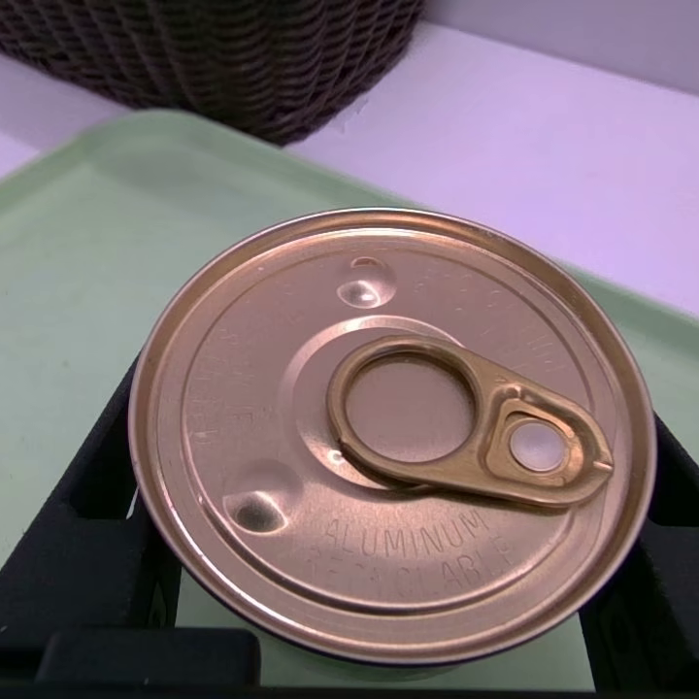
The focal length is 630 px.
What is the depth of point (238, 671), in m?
0.06
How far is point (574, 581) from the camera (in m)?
0.07
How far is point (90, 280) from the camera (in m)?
0.22
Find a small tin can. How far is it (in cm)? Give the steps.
Pixel: (392, 420)
Endpoints: (129, 436), (653, 436)
Span in the image = 653 - 129 = 524 px
Real span ≈ 6.8 cm
Depth = focal length * real span / span in the image = 630 * 6.8 / 524 = 8.2 cm
